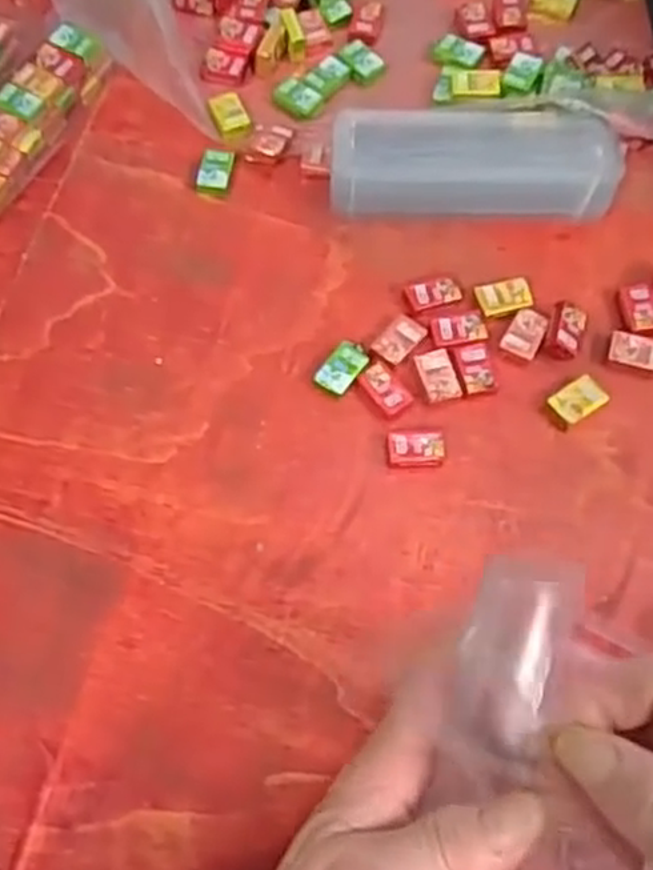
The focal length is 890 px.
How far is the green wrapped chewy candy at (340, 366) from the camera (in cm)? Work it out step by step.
Opposite edges: (359, 345), (324, 391)
Real size ≈ 2.8 cm
Size in pixels = √((359 − 324)² + (391 − 345)²) = 58 px
Depth = focal length × real size / size in pixels = 890 × 2.8 / 58 = 43.0 cm
